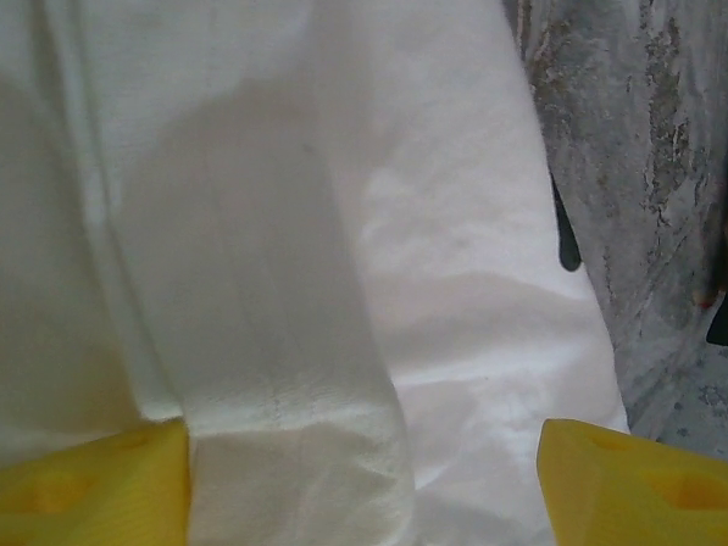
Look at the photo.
Input: Which one's further back, the cloth at (295,461) or the surface at (709,55)?
Output: The surface at (709,55)
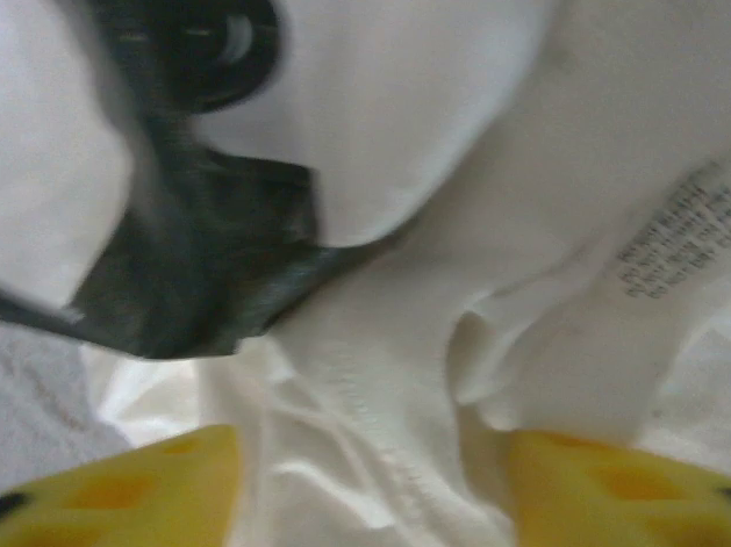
Input: Which one's further back, the surface at (160,66) or the surface at (133,441)?
Output: The surface at (133,441)
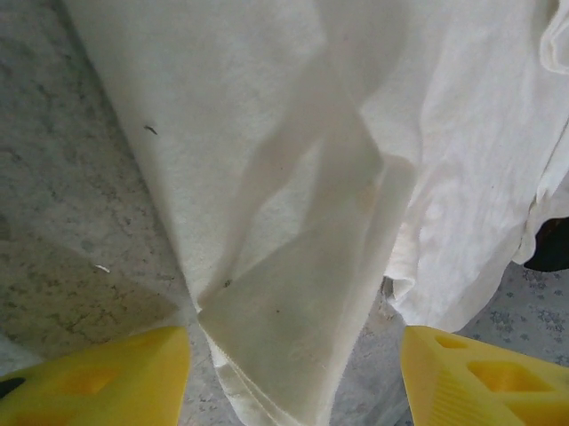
Input: Which one's further back, the surface at (256,18) or the off-white shirt at (311,177)?
Output: The off-white shirt at (311,177)
